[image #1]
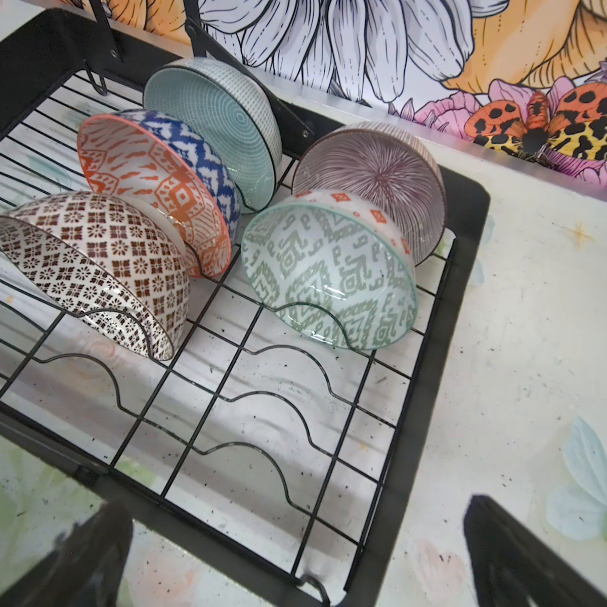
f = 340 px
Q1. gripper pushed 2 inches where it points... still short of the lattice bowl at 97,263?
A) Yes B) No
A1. A

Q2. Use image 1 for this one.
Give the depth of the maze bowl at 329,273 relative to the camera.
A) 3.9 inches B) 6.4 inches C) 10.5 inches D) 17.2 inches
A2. C

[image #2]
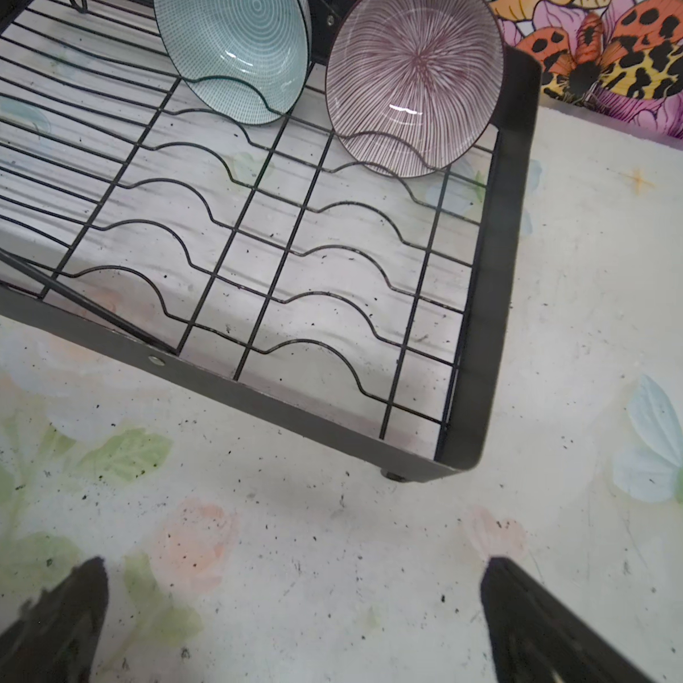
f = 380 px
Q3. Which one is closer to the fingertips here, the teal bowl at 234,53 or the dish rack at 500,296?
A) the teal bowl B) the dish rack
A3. B

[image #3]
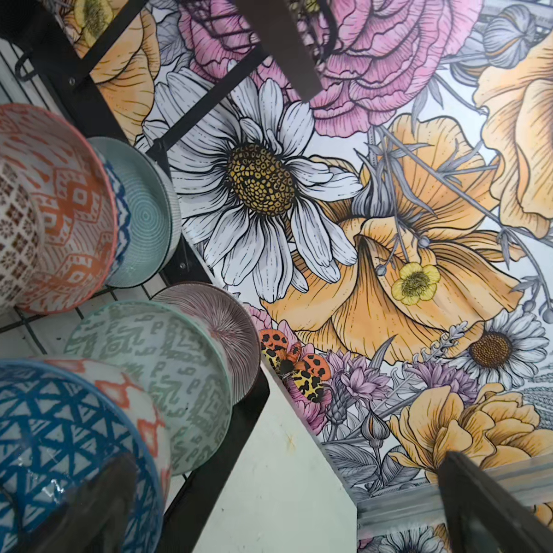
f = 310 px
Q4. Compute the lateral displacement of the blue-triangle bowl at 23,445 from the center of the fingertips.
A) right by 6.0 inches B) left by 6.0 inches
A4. B

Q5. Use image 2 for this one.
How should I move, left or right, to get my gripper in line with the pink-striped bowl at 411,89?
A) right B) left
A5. A

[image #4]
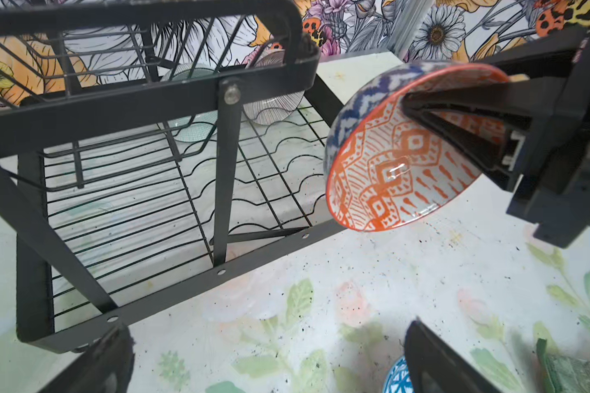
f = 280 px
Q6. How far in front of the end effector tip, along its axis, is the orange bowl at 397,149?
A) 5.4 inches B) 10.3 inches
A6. A

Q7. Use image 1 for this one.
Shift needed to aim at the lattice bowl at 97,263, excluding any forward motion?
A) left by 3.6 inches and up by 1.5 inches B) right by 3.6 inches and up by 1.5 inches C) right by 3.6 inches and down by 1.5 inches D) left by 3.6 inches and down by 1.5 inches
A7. A

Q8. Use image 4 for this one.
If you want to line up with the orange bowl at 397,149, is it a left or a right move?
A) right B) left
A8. A

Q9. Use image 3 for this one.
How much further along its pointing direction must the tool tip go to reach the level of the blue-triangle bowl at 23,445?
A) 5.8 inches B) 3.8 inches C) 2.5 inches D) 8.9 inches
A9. C

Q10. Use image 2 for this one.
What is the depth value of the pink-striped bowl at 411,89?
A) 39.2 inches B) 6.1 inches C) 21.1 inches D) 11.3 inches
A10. D

